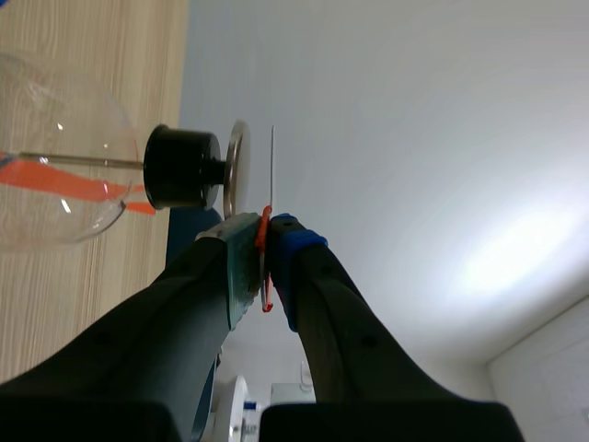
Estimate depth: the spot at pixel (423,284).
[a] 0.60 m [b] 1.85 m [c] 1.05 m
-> [b]
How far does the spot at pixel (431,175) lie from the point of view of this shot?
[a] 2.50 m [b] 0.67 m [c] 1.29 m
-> [c]
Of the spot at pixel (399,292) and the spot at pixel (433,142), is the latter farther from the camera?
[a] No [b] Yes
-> [a]
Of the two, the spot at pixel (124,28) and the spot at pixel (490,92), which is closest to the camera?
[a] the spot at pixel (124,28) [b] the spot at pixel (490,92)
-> [a]
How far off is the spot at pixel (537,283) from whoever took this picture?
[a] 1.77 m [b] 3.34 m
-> [a]
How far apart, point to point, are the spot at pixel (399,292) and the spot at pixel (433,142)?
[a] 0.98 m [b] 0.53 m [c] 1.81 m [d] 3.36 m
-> [a]
